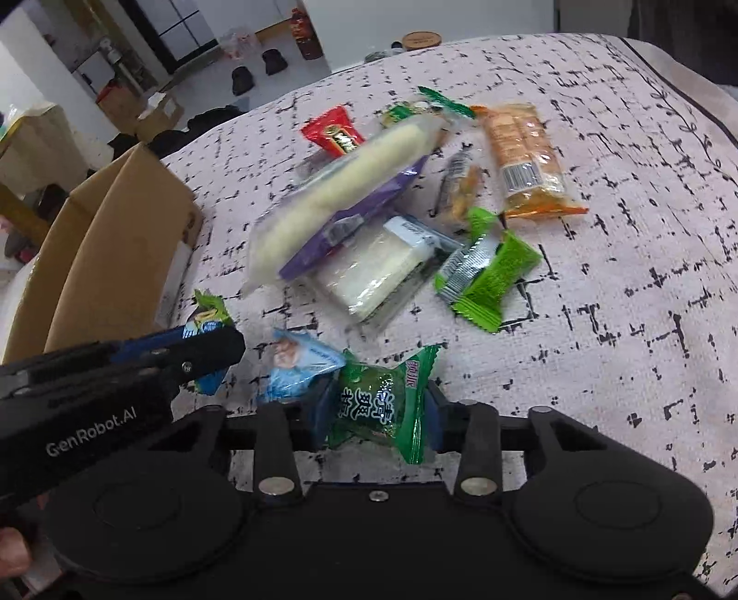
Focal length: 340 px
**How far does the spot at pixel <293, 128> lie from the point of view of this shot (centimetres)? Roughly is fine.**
30 centimetres

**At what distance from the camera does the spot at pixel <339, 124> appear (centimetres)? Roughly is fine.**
21 centimetres

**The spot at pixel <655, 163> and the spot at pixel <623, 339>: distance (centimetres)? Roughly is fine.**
15 centimetres

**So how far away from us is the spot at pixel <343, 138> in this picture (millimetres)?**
207 millimetres

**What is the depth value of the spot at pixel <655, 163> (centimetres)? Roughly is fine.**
18 centimetres

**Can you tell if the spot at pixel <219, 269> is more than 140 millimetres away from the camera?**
yes

